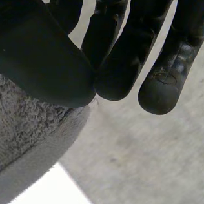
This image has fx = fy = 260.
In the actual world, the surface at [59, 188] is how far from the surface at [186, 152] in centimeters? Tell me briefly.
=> 28.9 cm
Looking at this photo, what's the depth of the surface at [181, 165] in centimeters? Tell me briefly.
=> Around 57.6 cm.
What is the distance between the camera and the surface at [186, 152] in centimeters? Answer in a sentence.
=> That's 57.4 cm.
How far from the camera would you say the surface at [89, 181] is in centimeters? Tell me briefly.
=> Roughly 59.9 cm.
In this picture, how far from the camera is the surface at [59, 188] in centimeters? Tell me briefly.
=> Depth: 50.0 cm.
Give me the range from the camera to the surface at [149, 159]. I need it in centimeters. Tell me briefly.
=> 58.3 cm from the camera.
